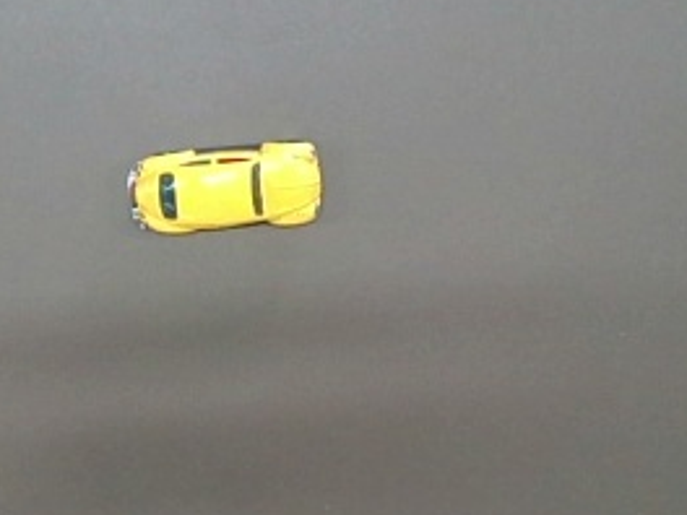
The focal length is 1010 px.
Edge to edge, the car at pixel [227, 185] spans five centimetres.
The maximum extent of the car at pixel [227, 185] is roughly eleven centimetres.
